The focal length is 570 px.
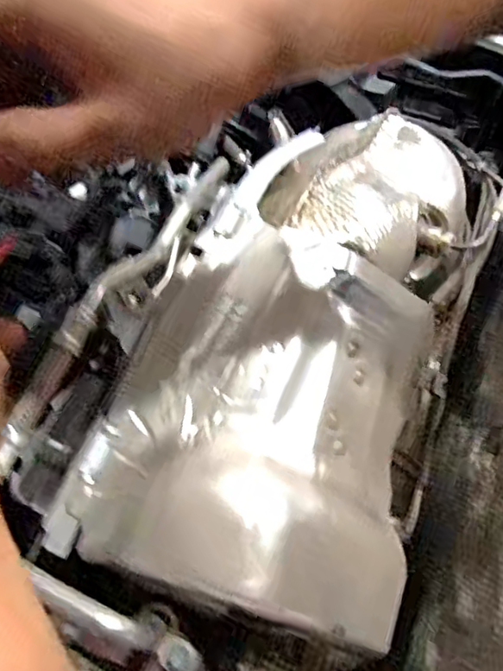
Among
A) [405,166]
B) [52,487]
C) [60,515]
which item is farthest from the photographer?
[405,166]

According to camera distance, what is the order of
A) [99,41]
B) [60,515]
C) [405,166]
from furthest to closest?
1. [405,166]
2. [60,515]
3. [99,41]

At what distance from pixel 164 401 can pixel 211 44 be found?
0.176 meters

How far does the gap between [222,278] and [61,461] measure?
0.459 ft

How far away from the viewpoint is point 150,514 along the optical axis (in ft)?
0.885

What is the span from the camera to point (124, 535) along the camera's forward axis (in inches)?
10.49

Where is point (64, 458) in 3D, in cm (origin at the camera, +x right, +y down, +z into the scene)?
(-10.8, 7.0, 33.9)

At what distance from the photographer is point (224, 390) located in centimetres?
29.4

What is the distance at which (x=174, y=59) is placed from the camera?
7.32 inches

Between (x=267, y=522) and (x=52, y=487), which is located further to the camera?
(x=52, y=487)

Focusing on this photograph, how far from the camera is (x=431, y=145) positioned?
0.473 meters

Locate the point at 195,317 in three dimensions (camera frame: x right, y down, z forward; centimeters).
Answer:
(-3.1, -1.0, 31.7)

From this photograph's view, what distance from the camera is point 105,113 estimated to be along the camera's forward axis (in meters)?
0.190

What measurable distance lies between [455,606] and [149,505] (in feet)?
0.746

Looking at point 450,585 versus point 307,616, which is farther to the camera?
point 450,585

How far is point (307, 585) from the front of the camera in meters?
0.259

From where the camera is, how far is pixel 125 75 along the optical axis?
188 millimetres

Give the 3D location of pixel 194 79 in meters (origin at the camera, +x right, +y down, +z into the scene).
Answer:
(-0.020, -0.088, 0.191)

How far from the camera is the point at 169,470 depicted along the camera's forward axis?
28.2 centimetres

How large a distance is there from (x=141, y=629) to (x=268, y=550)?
0.060m

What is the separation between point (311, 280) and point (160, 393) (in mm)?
102

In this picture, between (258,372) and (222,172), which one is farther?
(222,172)

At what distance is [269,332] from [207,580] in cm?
12.0
